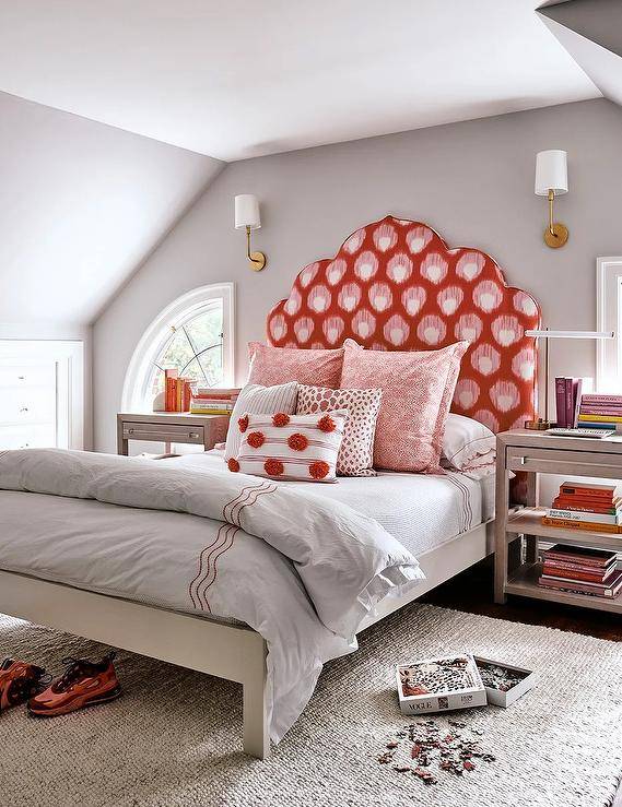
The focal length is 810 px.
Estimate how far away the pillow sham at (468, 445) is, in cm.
369.9
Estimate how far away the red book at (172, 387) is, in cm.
509.0
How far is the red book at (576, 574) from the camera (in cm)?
335.4
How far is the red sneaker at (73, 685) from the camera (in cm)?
241.2
